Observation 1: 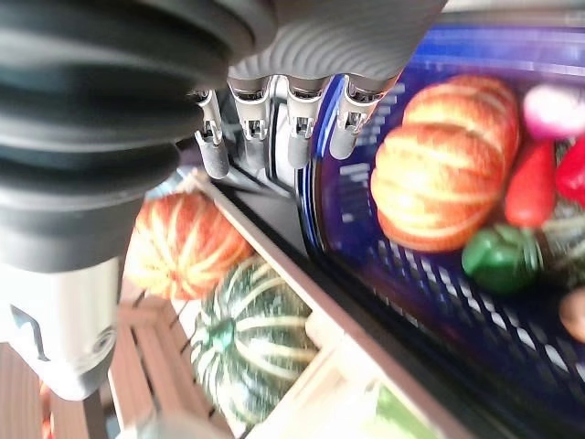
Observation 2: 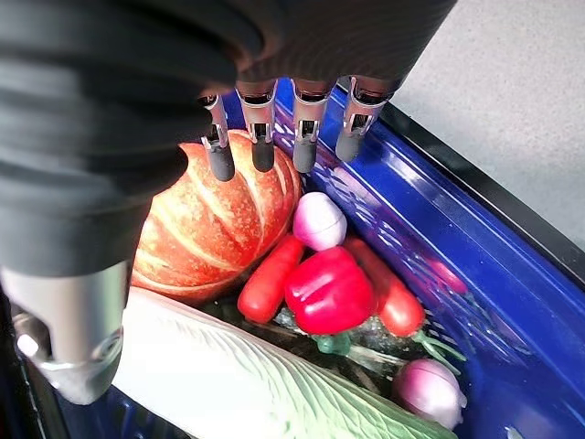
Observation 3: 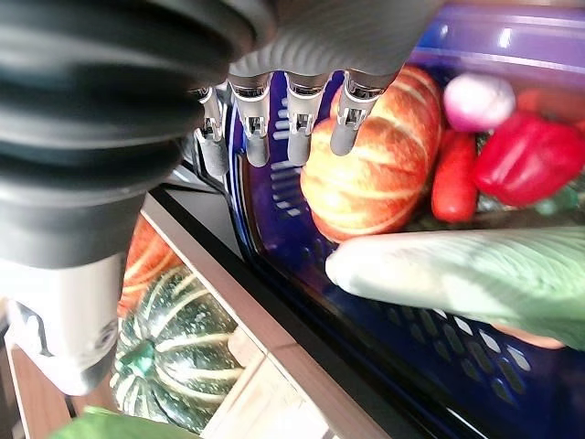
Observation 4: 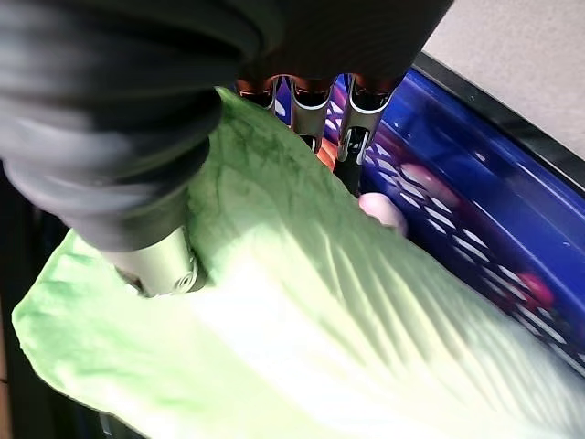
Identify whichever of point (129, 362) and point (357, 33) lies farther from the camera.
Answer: Point (129, 362)
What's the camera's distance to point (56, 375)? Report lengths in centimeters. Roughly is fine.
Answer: Approximately 11 centimeters
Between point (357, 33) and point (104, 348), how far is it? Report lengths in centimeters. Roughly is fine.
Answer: Approximately 13 centimeters
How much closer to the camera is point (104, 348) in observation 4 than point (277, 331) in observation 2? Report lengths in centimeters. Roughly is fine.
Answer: 19 centimeters
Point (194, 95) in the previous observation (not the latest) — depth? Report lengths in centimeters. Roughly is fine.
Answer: Approximately 6 centimeters
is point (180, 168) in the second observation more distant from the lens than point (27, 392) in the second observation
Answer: Nope
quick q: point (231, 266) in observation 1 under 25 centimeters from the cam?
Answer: Nope
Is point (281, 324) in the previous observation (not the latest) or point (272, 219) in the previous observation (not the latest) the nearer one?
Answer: Point (281, 324) in the previous observation (not the latest)
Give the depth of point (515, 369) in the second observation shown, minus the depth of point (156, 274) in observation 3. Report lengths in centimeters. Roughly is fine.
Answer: -24 centimeters
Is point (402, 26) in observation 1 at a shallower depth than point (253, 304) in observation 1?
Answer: Yep
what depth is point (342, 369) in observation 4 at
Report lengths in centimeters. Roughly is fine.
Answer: Approximately 11 centimeters
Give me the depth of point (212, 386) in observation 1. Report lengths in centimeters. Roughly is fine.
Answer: Approximately 43 centimeters
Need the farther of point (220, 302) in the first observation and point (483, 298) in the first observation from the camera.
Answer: Point (220, 302) in the first observation
